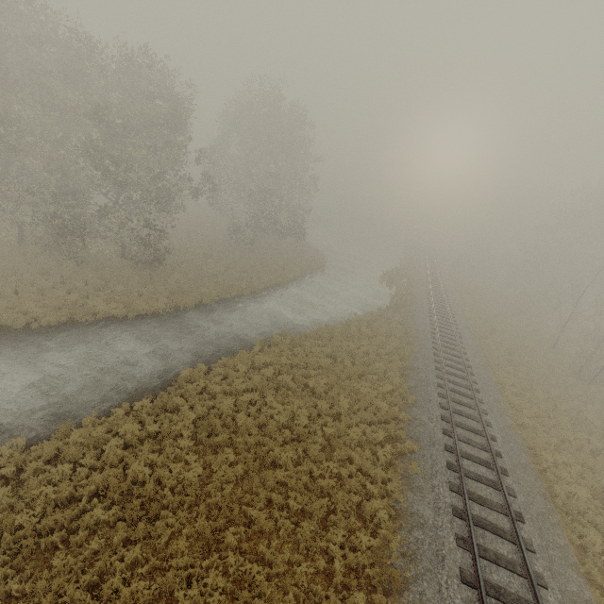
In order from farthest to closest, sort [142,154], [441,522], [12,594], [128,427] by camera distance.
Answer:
[142,154] > [128,427] > [441,522] > [12,594]

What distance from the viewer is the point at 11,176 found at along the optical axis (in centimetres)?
1988

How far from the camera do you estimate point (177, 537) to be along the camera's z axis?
845 centimetres

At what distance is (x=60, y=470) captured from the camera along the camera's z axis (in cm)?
902

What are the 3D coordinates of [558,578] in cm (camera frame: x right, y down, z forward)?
(772, 835, 910)

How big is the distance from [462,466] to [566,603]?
13.8 feet

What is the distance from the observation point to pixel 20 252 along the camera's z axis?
22578mm

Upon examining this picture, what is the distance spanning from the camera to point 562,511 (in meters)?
12.0

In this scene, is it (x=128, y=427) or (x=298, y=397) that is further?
(x=298, y=397)

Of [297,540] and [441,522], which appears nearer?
[297,540]

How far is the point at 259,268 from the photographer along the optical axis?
102 feet

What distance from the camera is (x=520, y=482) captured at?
12.2 m

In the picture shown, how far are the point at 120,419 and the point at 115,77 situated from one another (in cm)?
2036

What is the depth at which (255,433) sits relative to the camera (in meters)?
11.9

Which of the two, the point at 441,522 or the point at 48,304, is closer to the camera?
the point at 441,522

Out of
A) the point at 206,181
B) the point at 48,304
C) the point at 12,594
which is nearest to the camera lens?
the point at 12,594

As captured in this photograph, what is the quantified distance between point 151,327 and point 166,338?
59.7 inches

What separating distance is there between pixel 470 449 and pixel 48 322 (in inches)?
846

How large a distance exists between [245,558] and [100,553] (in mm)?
3713

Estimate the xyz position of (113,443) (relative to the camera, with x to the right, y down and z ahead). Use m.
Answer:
(-6.25, 4.69, 10.03)

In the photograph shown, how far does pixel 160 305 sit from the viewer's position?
19.5m

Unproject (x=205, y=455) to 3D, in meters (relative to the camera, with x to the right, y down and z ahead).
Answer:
(-3.50, 5.55, 10.93)
